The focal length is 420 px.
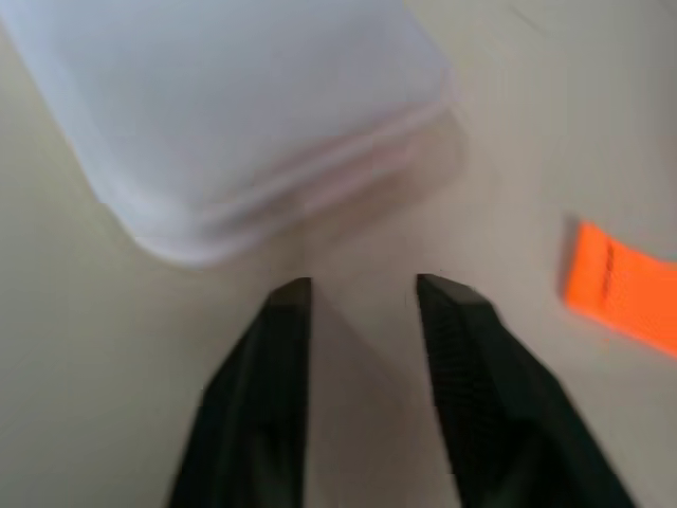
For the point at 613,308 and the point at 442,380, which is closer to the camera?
the point at 442,380

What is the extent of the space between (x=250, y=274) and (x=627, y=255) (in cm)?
10.6

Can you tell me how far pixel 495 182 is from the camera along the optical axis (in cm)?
12.2

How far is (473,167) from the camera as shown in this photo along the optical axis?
4.76 inches

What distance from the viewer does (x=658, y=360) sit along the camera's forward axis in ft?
0.36

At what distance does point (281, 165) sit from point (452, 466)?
7.2 centimetres

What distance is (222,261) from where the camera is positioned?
3.83 inches

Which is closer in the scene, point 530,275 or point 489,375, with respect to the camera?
point 489,375

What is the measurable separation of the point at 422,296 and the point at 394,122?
0.05 m

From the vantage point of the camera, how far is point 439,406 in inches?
3.25

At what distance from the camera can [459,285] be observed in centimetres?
8.7

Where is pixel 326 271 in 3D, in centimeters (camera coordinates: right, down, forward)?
(-0.2, 0.4, 10.3)

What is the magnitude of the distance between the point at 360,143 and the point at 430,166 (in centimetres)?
2.2

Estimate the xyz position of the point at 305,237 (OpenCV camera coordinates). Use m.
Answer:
(-0.007, -0.004, 0.103)

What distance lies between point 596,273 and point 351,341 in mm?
74

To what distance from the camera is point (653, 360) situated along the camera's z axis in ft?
0.36

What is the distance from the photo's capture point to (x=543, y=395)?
62 millimetres

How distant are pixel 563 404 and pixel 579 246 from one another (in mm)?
72

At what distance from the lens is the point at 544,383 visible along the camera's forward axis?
0.207 ft

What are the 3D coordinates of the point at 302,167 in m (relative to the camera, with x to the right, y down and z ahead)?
(-0.008, -0.021, 0.101)
